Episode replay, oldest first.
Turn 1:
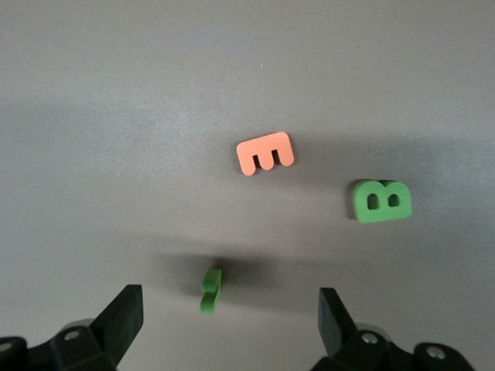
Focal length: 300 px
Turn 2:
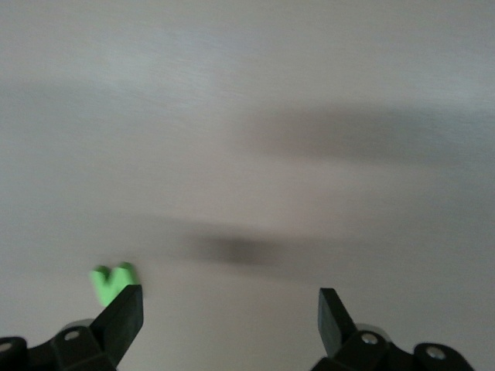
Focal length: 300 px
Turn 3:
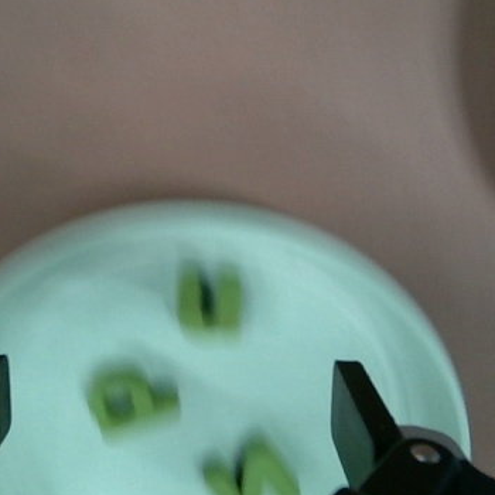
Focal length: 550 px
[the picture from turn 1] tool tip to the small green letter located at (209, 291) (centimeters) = 1.8
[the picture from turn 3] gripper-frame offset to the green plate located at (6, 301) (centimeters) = left: 6.1, up: 1.6, forward: 3.1
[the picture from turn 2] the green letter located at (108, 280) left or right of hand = left
